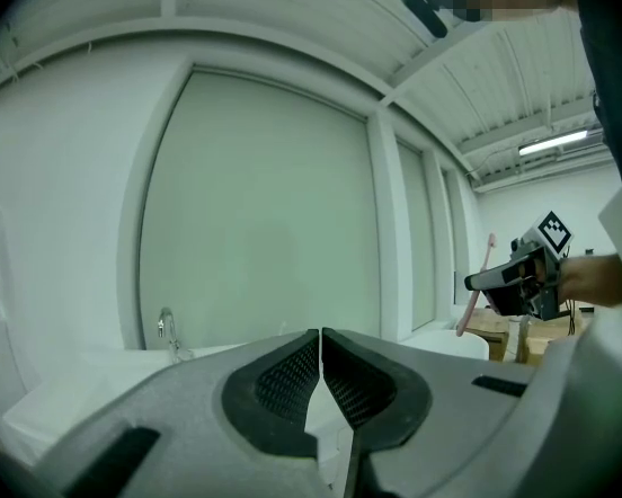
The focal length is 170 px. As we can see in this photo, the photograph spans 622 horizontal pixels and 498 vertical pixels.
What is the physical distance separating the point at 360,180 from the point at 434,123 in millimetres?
1412

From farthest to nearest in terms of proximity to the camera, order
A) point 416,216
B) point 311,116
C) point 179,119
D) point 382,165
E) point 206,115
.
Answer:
point 416,216, point 382,165, point 311,116, point 206,115, point 179,119

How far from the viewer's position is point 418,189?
1.682 meters

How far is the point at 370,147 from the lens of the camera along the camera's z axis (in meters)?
1.359

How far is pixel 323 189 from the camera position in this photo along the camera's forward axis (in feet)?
3.594

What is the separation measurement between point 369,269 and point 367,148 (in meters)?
1.084

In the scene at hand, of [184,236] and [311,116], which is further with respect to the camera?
[311,116]

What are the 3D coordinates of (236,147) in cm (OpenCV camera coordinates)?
(-43.4, -58.9, 84.6)

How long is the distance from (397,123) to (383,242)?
1317mm

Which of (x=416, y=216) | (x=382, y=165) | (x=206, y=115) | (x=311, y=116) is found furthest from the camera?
(x=416, y=216)

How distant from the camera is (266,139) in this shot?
93.3 cm

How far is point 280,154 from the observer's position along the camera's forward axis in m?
0.967

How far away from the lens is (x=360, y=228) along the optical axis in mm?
1218

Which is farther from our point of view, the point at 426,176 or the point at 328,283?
the point at 426,176

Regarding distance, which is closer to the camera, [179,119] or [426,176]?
[179,119]

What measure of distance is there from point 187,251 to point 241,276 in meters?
0.293

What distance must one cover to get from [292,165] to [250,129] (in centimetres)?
35.3

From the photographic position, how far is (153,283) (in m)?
0.626

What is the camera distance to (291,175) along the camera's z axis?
0.993 meters

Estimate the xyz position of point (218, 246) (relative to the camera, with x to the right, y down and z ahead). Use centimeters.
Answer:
(-46.0, -1.2, 78.1)

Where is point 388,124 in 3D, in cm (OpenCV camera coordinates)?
(74.0, -119.0, 132.1)

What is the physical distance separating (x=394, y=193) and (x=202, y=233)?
133.3 cm

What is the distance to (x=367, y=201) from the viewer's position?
128.6 cm
